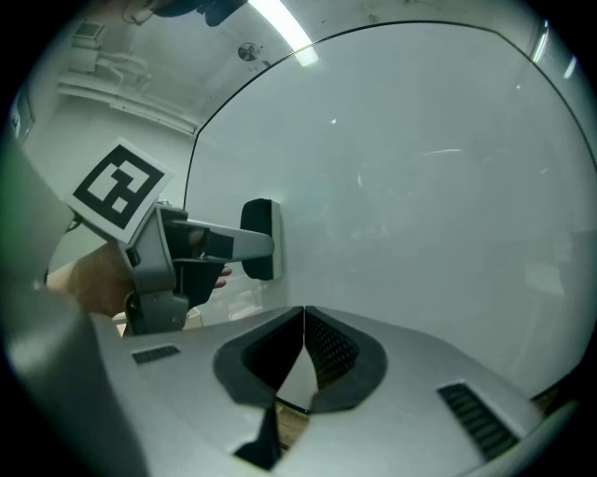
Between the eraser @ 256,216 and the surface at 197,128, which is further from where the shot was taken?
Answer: The surface at 197,128.
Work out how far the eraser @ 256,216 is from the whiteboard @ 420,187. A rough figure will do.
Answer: 193 millimetres.
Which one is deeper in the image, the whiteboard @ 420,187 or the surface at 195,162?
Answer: The surface at 195,162.
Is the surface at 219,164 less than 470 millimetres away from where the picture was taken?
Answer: Yes.
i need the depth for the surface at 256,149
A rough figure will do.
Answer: 237 millimetres.
